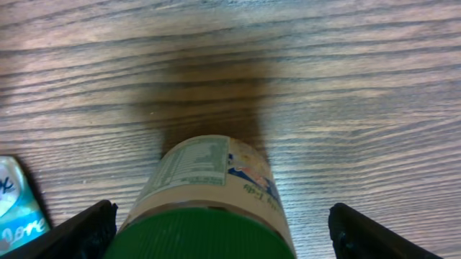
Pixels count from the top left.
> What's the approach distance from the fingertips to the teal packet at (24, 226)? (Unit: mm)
Around 23 mm to go.
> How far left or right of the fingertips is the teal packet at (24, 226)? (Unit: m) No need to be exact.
That's 0.11 m to the left.
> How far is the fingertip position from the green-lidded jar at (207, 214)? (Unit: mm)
Something like 32 mm.
